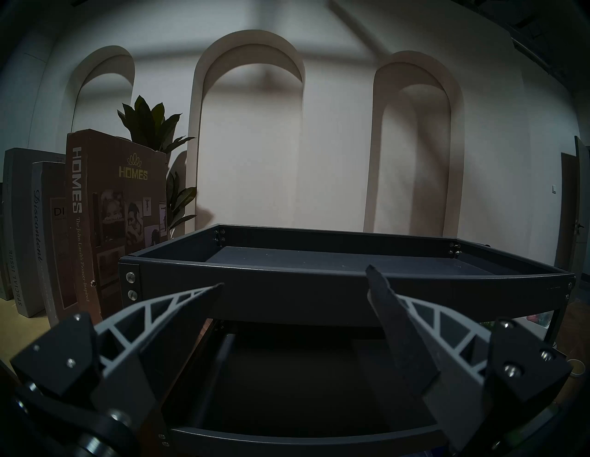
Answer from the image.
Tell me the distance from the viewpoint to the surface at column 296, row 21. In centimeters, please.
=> 141.8 centimeters
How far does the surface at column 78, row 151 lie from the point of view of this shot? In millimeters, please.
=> 205 millimeters
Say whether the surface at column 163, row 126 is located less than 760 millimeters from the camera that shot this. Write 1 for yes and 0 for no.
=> 0
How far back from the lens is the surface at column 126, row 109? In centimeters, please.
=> 113.0 centimeters
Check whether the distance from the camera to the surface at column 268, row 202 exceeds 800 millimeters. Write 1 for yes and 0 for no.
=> 1
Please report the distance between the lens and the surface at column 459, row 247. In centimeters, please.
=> 55.6 centimeters
